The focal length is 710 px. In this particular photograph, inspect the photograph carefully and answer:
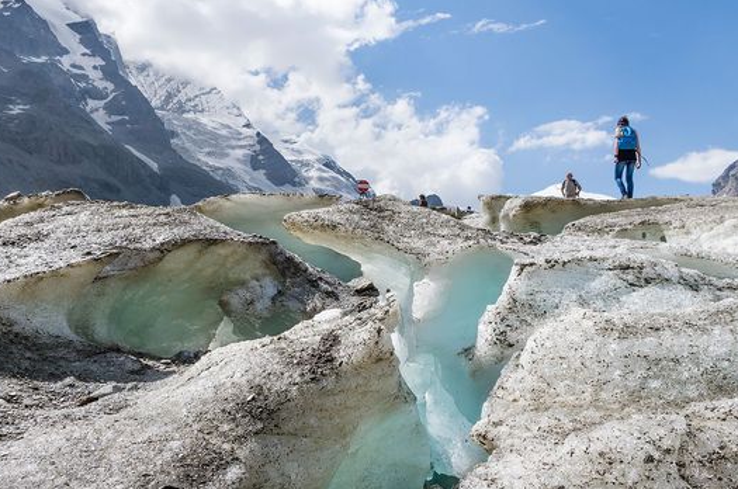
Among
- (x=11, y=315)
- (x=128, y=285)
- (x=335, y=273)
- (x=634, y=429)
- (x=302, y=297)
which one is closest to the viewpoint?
(x=634, y=429)

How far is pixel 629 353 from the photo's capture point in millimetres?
6378

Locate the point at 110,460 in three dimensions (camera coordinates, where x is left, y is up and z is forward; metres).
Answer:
(2.01, -1.67, 5.63)

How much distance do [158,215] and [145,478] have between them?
9032 mm

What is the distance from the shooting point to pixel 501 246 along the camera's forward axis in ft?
32.2

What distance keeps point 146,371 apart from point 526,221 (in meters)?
10.4

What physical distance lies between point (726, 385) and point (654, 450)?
144 cm

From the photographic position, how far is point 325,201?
1862cm

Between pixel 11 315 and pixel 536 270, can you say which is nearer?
pixel 536 270

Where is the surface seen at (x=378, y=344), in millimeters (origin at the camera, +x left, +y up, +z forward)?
(-100, -1000, 7098)

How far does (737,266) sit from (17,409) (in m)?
8.54

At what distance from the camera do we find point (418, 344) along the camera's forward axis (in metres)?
9.41

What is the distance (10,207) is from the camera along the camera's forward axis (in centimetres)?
1965

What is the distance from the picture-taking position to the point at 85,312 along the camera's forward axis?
12.1 m

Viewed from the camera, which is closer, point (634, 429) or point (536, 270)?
point (634, 429)

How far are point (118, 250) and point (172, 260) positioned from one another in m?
1.23

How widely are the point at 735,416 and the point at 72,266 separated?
31.6ft

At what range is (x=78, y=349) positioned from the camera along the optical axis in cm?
1092

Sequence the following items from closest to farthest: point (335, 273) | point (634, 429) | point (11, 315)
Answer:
point (634, 429), point (11, 315), point (335, 273)

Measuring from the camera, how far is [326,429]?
6.62 metres

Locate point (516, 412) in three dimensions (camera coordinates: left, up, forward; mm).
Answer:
(-1278, -1452, 6141)

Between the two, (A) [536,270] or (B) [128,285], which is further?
(B) [128,285]

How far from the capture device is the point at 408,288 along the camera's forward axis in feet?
34.2
